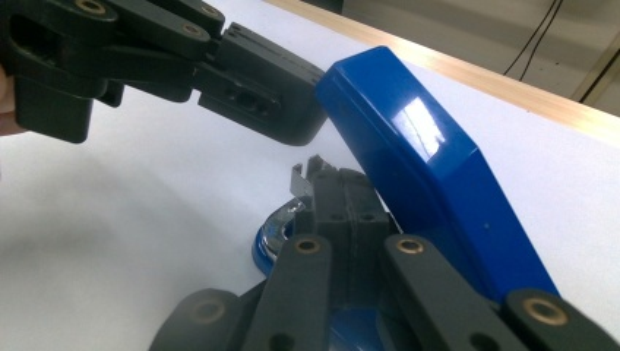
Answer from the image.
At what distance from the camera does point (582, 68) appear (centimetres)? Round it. 105 cm
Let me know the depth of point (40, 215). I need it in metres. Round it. 0.15 m
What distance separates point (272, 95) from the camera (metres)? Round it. 0.09 m
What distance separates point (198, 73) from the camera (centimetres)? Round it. 9 cm
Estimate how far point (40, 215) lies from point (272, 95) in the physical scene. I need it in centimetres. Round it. 14 cm
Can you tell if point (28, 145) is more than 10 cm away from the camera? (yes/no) Yes
